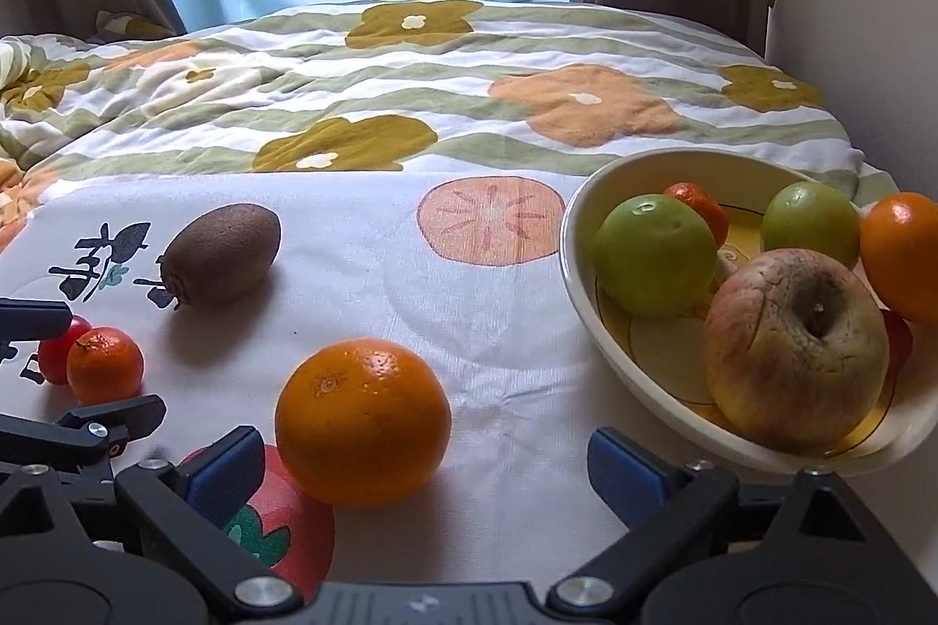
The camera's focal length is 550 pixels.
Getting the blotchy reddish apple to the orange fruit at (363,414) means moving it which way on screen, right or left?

Left

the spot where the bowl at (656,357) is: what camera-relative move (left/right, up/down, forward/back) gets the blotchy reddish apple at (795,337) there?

Left 2.0 centimeters, down 1.1 centimeters, forward 6.8 centimeters

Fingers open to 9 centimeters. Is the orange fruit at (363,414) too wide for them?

No

